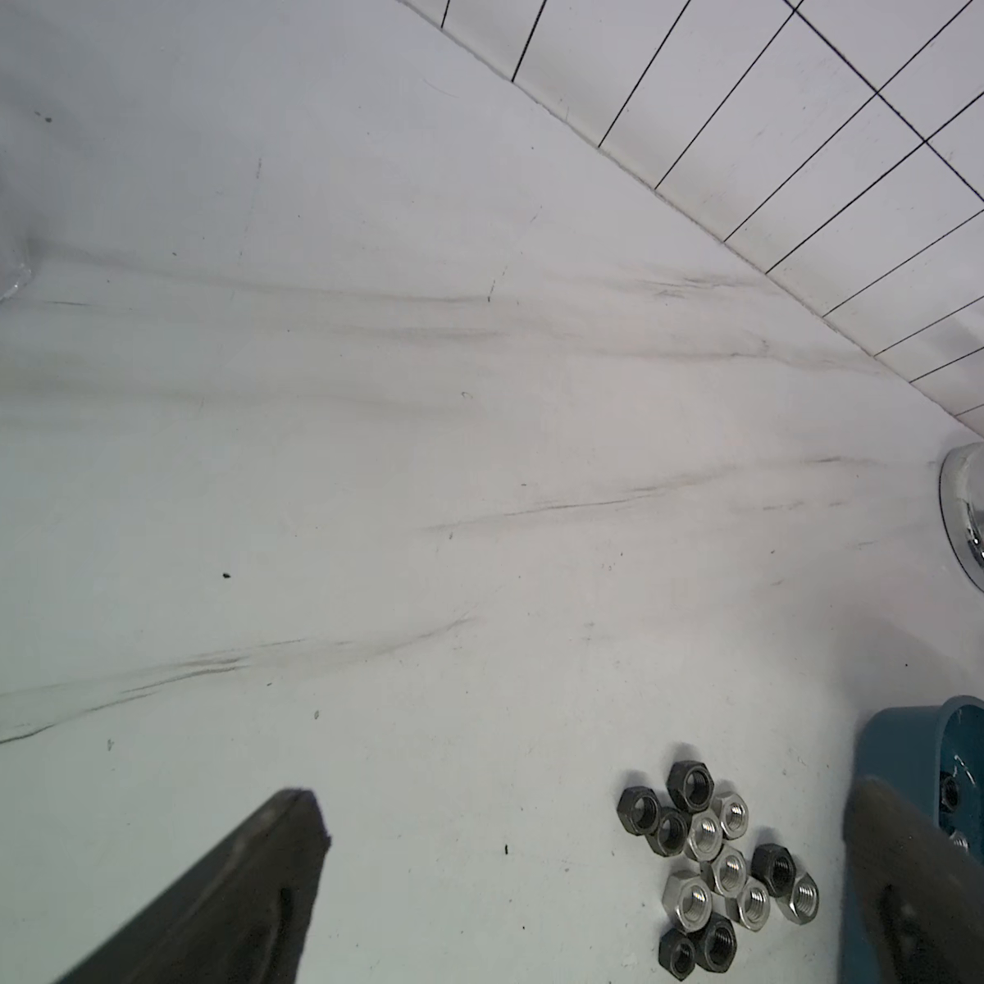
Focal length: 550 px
Question: Would the black nut @ x=690, y=784 remain out ahead of the end effector after it moves 10 cm forward?
Answer: yes

Question: Tell me whether the black nut @ x=690, y=784 is left or right of the end effector.
Answer: right

Question: What lateral and vertical jog brings the TCP onto the line toward the small silver nut @ x=690, y=904? Roughly is fine.
Answer: 7 cm to the right and 25 cm down

Question: Along the approach direction, how far must the gripper still advance to reach the small silver nut @ x=690, y=904? Roughly is fine.
Answer: about 12 cm

